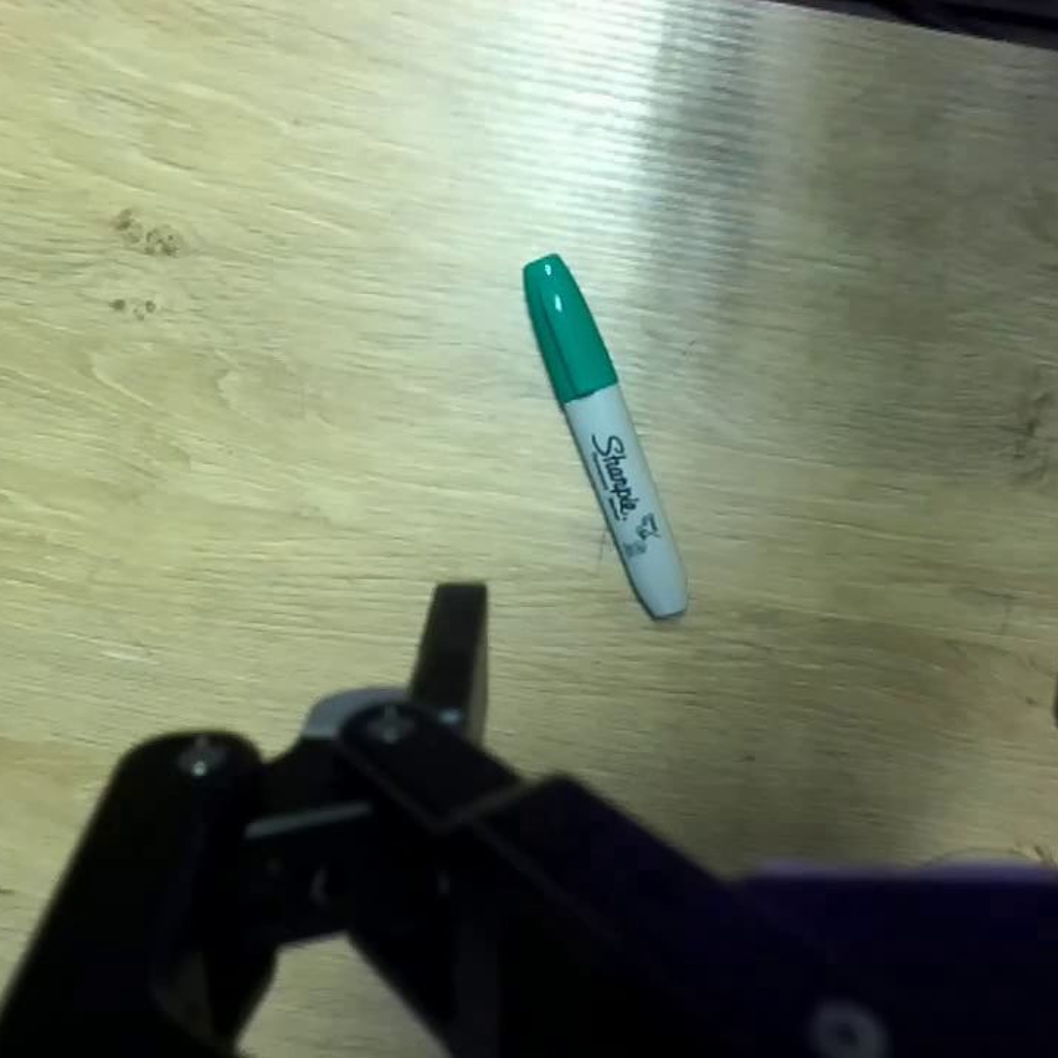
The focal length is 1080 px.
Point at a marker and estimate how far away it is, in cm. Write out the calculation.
Pixel: (610, 435)
Edge pixels: (539, 257), (670, 619)
Span in the image = sqrt((670 - 539)^2 + (619 - 257)^2) = 385 px
Actual span ≈ 14.1 cm
Depth = focal length * actual span / span in the image = 1080 * 14.1 / 385 = 39.6 cm
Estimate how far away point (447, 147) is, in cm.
39.3
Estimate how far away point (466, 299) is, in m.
0.40
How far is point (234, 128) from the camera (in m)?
0.40
